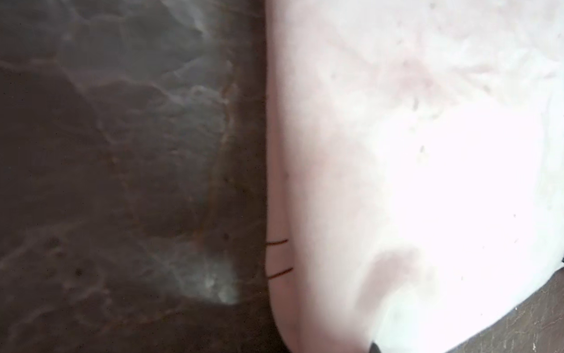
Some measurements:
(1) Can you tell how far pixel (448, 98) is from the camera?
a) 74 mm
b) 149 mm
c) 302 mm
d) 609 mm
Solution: a) 74 mm
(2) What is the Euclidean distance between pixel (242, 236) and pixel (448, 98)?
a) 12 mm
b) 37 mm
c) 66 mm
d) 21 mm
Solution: c) 66 mm
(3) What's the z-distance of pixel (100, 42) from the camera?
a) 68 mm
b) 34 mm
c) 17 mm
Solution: a) 68 mm
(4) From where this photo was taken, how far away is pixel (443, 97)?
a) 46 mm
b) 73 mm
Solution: b) 73 mm
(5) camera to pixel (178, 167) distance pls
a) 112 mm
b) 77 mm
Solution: b) 77 mm
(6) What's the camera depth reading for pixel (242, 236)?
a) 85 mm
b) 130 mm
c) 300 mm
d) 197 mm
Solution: a) 85 mm
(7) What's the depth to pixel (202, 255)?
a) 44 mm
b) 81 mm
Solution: b) 81 mm
